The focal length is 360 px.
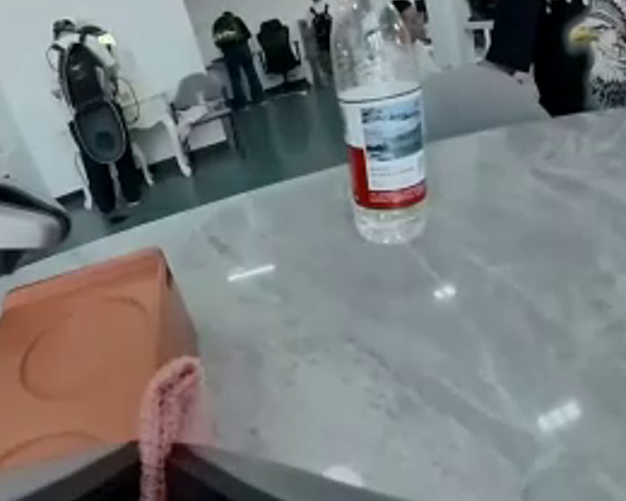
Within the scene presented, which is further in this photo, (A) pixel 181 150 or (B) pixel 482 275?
(A) pixel 181 150

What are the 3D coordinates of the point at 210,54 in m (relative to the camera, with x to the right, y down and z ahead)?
(-1.106, -2.459, 4.140)

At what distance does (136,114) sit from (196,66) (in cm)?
71.1

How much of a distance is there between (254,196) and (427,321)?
295 millimetres

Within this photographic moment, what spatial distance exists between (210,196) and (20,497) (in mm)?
2539

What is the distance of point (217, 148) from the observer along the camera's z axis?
3363 millimetres

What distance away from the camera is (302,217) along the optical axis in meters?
0.411

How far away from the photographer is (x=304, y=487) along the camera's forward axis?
0.080m

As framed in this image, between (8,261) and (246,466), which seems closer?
(246,466)

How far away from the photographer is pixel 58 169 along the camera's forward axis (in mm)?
2781

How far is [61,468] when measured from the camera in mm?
67

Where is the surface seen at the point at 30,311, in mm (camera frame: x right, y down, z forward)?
(-190, 44, 196)

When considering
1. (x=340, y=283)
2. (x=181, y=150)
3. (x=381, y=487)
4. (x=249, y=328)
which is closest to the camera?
(x=381, y=487)

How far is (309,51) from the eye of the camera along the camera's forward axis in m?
4.812

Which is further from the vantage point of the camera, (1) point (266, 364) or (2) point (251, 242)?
(2) point (251, 242)

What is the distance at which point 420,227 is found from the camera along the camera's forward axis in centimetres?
34.3

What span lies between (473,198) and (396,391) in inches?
9.81

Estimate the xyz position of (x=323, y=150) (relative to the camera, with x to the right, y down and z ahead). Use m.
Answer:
(0.103, -0.758, 2.860)

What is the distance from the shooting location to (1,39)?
2111 millimetres

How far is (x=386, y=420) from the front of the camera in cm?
20.1

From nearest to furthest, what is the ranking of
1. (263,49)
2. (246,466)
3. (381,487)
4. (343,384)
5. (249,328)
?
(246,466), (381,487), (343,384), (249,328), (263,49)

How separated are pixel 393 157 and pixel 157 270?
0.198 meters

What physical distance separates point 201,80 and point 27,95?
1598mm
